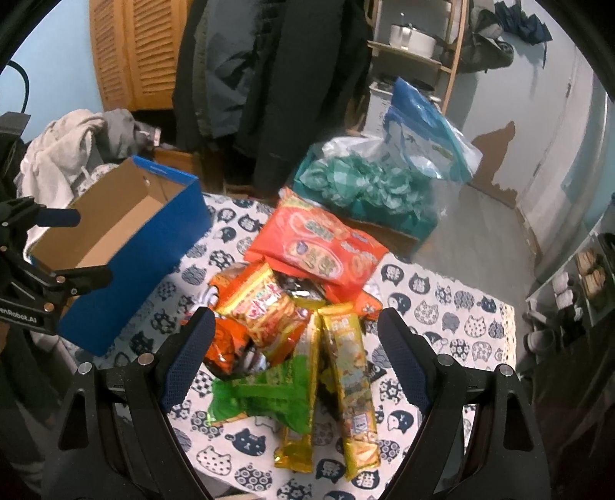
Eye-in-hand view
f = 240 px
Q1. How far away from the viewer does point (133, 102) sit?
1) 133 centimeters
2) 71 centimeters
3) 38 centimeters
A1. 2

Q2. Is point (401, 260) nearer to the point the photo was taken from than point (263, 300)?
1) No
2) Yes
A2. 1

Q3. Camera distance of point (445, 75)?
1) 115 centimeters
2) 224 centimeters
3) 437 centimeters
4) 59 centimeters
A3. 4

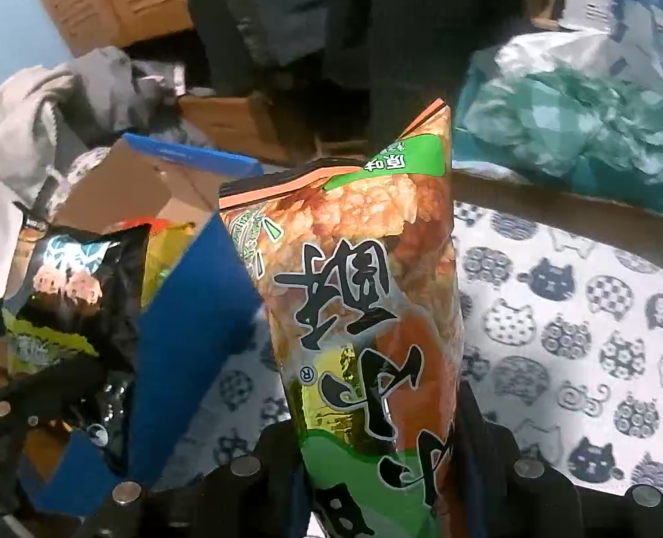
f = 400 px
Q4. How far away from the viewer does point (480, 466) sit?
1) 11 centimeters
2) 17 centimeters
3) 5 centimeters
4) 7 centimeters
A4. 4

Q5. Is point (573, 337) nearer to the point the photo was taken from than point (173, 167)?
1) No
2) Yes
A5. 2

Q6. Camera distance of point (137, 419)?
1) 7 centimeters
2) 25 centimeters
3) 13 centimeters
4) 48 centimeters
A6. 2

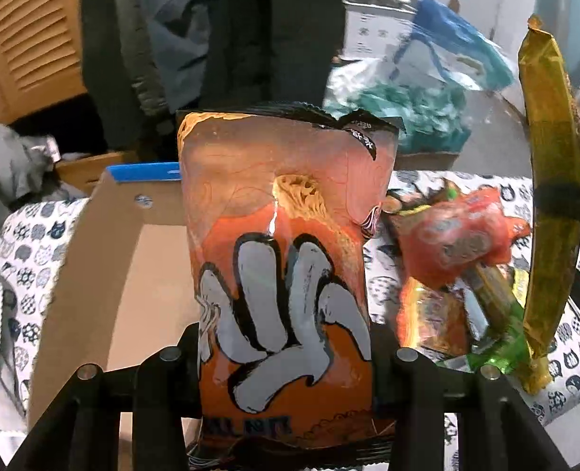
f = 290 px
Q7. How far away from the viewer does point (306, 401) sit?
1) 12 centimeters
2) 7 centimeters
A7. 2

Q8. Is point (462, 94) nearer to the point the photo was taken from than point (349, 349)?
1) No
2) Yes
A8. 1

Q9. Camera distance of point (133, 33)?
1) 37 centimeters
2) 19 centimeters
A9. 1

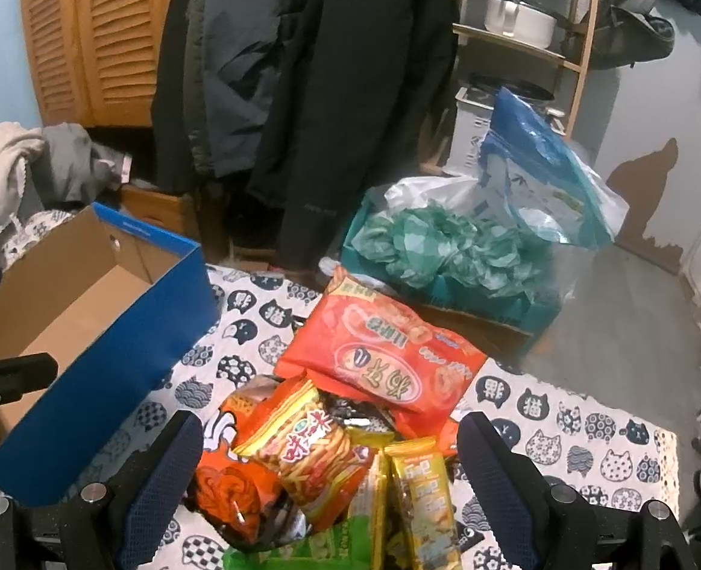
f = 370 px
Q10. How far away from the viewer does point (393, 78) sit?
1) 44 centimeters
2) 30 centimeters
A10. 1

Q11. Is point (458, 395) nearer to the point the photo was taken from than point (484, 273)?
1) Yes
2) No
A11. 1

Q12. Camera distance of point (444, 88)?
1) 14 centimeters
2) 6 centimeters
3) 29 centimeters
4) 62 centimeters
A12. 4

